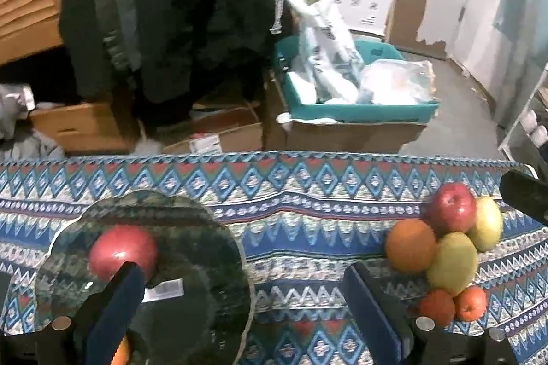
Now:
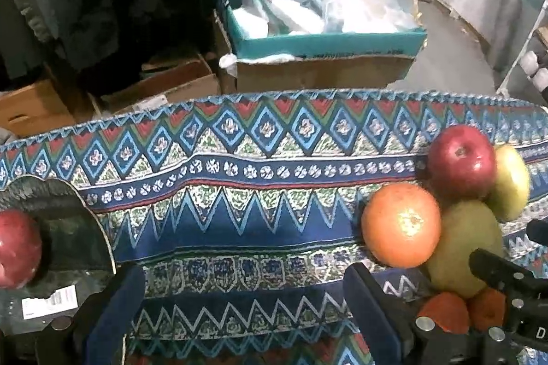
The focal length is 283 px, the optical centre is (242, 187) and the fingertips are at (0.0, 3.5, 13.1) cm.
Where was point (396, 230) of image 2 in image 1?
[407, 249]
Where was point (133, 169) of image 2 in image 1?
[231, 196]
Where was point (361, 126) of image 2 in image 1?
[386, 181]
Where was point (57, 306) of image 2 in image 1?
[161, 295]
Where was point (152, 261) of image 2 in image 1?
[251, 259]
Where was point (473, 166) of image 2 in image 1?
[458, 210]
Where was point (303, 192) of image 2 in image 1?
[348, 222]
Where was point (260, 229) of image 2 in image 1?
[323, 243]
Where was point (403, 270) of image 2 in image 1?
[409, 275]
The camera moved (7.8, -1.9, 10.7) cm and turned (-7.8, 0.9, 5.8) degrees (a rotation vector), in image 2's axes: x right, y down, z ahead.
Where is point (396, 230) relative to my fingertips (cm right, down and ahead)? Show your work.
Match in image 1: (407, 249)
Lens distortion: too large to triangulate
Depth: about 16.7 cm
Right of the camera: about 10.2 cm
Down from the camera: about 2.9 cm
From the fingertips = (right, down, depth) - fingertips = (10.2, 2.9, 16.7) - (0.0, 3.5, 13.1) = (10.2, -0.6, 3.6) cm
Between the fingers? no
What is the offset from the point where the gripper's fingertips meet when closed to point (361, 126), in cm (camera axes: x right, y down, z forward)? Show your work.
Match in image 1: (386, 181)
Lens distortion: too large to triangulate
Depth: about 24.9 cm
Right of the camera: about 11.3 cm
Down from the camera: about -5.8 cm
From the fingertips = (right, down, depth) - fingertips = (11.3, -5.8, 24.9) - (0.0, 3.5, 13.1) = (11.3, -9.3, 11.8) cm
Between the fingers? no
